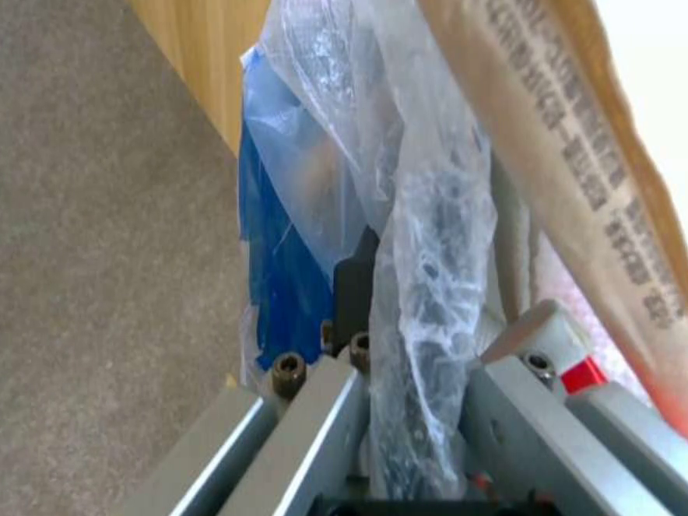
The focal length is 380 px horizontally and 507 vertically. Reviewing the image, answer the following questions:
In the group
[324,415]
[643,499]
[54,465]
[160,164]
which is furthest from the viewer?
[160,164]

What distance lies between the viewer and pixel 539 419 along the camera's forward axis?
0.077 meters

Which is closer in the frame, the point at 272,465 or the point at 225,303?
the point at 272,465

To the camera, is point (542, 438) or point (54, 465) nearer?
point (542, 438)

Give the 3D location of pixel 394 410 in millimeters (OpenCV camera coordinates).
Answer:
(12, 28, 92)

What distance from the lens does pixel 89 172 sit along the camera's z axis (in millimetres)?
468

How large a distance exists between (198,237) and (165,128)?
12.8 cm

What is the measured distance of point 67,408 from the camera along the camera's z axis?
15.56 inches

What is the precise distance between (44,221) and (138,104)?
0.158m

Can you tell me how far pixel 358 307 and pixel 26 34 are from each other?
2.021 ft

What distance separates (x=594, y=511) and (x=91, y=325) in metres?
0.484

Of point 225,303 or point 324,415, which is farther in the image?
point 225,303

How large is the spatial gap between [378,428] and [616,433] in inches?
1.98

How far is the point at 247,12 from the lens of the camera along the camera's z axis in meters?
0.344

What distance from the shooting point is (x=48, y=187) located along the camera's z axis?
1.482 ft

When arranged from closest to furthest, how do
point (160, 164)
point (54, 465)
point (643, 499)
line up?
point (643, 499)
point (54, 465)
point (160, 164)

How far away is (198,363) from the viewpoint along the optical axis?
0.440 metres

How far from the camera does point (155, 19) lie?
50.5 centimetres

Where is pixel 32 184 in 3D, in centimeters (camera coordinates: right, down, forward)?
(-37.0, -6.5, 44.9)

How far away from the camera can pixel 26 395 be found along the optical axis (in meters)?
0.390

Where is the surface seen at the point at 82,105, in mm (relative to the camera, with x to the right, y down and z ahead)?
(-340, -148, 489)

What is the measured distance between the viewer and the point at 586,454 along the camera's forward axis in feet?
0.229

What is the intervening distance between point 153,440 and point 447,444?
40.6 cm
